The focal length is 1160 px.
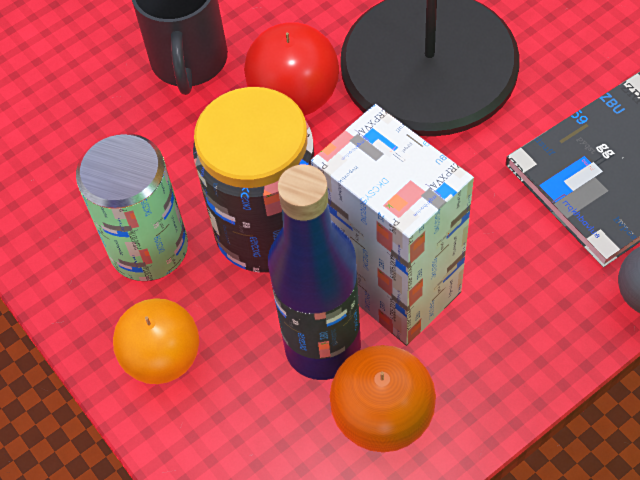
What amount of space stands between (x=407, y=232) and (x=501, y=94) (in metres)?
0.286

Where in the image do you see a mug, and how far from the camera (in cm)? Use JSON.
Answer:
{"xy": [183, 40], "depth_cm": 98.5}

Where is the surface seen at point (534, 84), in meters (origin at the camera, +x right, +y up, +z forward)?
(0.189, 0.137, 1.019)

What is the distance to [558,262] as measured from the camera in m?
0.929

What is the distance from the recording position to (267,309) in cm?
92.2

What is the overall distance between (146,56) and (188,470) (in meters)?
0.399

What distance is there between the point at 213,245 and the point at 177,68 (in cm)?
15.2

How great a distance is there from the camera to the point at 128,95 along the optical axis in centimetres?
103.8

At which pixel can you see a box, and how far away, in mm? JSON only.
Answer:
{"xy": [399, 219], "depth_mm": 760}

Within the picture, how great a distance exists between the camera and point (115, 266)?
0.936 metres

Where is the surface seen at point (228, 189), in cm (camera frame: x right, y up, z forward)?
(-6.6, 3.6, 83.5)

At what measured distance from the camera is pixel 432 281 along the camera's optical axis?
847mm

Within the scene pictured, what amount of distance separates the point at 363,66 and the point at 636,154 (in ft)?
0.806

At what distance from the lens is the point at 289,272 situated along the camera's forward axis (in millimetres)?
761

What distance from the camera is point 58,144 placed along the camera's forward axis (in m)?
1.015

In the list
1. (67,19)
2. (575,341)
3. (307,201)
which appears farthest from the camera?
(67,19)

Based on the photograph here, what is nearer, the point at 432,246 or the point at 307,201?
the point at 307,201

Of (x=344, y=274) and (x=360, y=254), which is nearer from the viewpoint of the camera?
(x=344, y=274)

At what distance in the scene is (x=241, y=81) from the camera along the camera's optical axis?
3.408 feet
